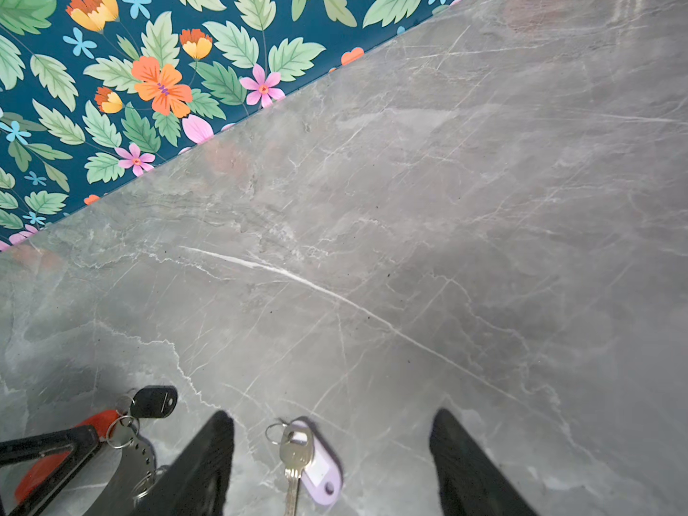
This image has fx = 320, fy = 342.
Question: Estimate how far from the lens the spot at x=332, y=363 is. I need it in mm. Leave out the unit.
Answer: 228

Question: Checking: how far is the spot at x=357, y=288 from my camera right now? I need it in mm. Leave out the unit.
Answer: 247

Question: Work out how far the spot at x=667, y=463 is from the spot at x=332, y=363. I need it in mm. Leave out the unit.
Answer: 167

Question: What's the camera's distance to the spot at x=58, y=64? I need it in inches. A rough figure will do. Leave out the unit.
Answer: 15

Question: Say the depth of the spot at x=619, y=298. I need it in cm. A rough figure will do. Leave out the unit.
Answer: 18

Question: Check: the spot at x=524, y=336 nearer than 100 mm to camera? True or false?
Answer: False.

